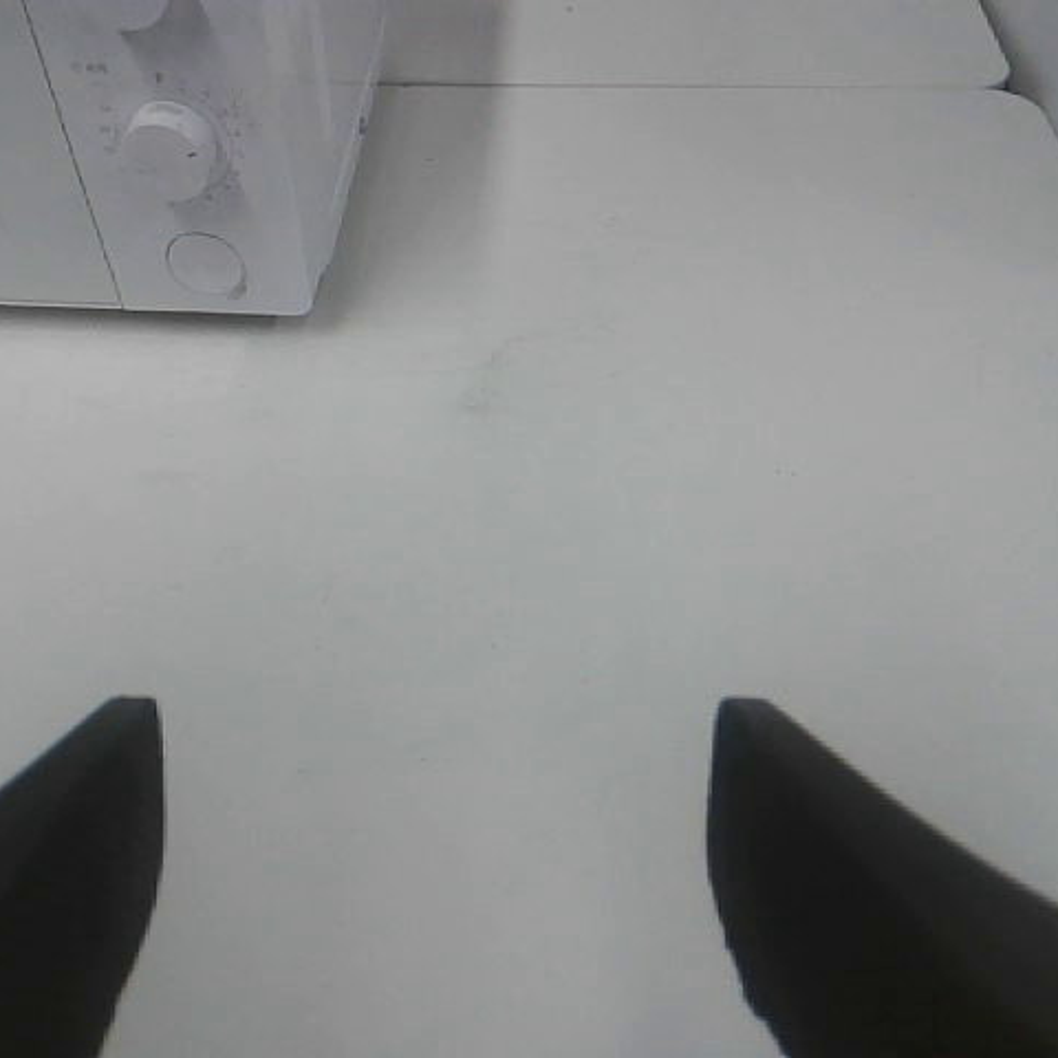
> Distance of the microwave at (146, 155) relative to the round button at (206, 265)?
About 69 millimetres.
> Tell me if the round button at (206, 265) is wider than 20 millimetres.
Yes.
